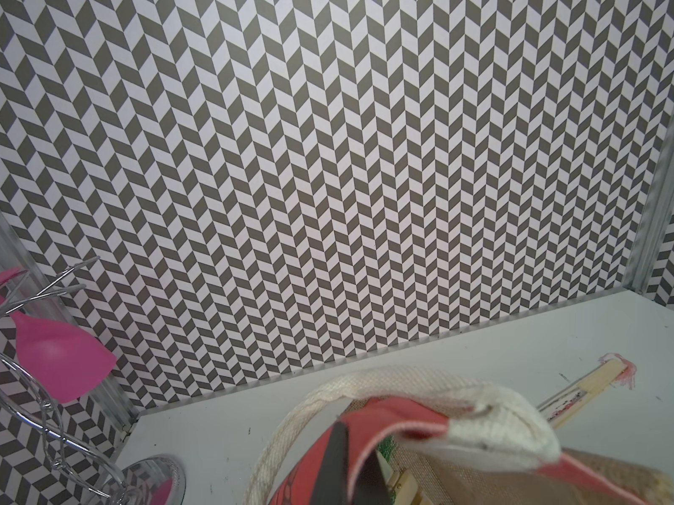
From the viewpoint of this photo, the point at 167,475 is 41.8 cm away.
